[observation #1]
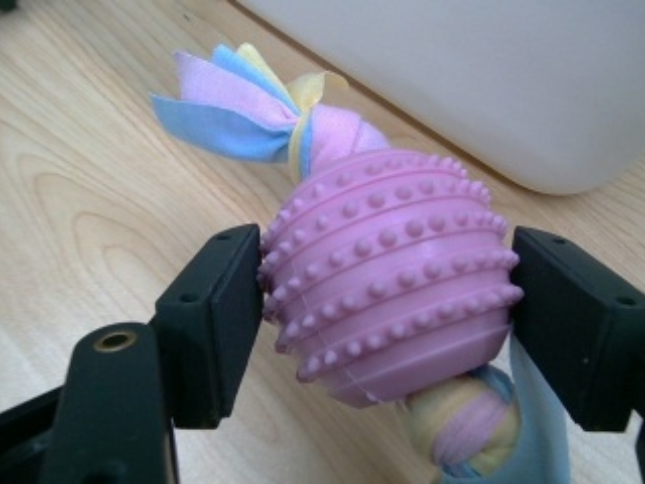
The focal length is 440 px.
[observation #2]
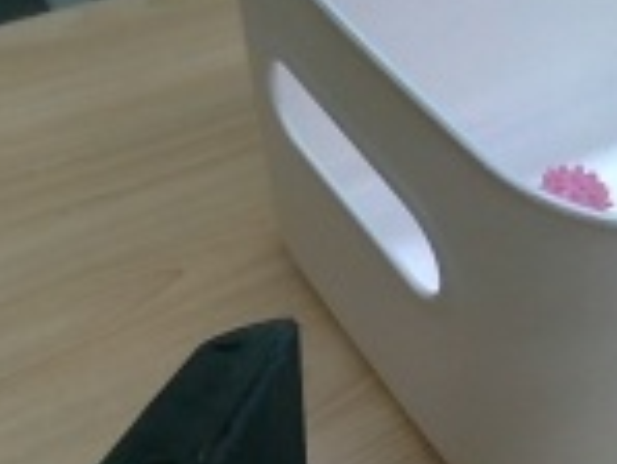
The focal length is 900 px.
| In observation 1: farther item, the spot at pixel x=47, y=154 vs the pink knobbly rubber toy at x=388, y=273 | spot at pixel x=47, y=154 |
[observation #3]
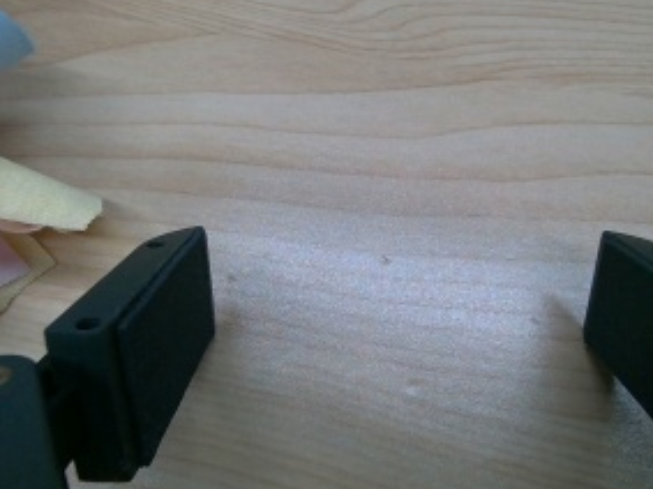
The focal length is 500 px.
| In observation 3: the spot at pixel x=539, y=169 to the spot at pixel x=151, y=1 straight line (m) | 0.119 |
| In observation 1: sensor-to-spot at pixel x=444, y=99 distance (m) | 0.174 |
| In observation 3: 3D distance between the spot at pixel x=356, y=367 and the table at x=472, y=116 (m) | 0.069 |
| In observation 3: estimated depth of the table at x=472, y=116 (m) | 0.123 |
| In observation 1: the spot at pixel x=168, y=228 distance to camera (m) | 0.185 |
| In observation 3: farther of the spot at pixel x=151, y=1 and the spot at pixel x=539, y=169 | spot at pixel x=151, y=1 |
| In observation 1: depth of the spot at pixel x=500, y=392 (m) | 0.084 |
